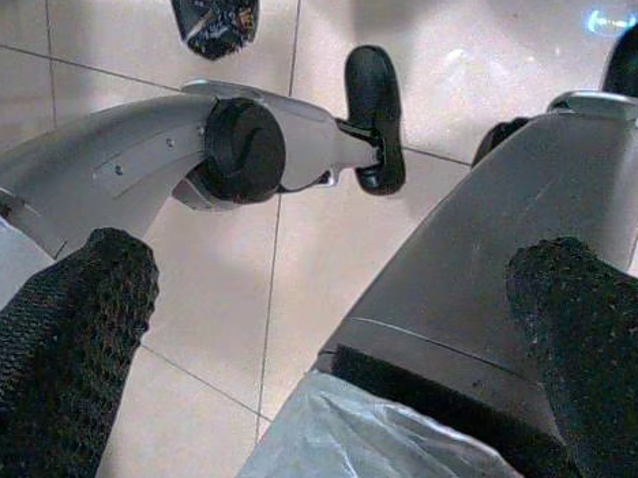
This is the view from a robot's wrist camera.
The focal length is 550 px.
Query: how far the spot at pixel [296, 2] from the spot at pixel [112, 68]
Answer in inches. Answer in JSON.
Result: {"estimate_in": 15.4}
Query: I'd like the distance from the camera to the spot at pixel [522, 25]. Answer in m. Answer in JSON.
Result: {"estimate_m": 0.569}
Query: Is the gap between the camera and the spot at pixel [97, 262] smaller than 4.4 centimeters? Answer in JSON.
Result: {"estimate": false}
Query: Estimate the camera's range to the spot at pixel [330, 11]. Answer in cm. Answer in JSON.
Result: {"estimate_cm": 67.3}
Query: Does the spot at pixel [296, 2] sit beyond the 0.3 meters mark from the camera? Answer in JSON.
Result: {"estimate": true}
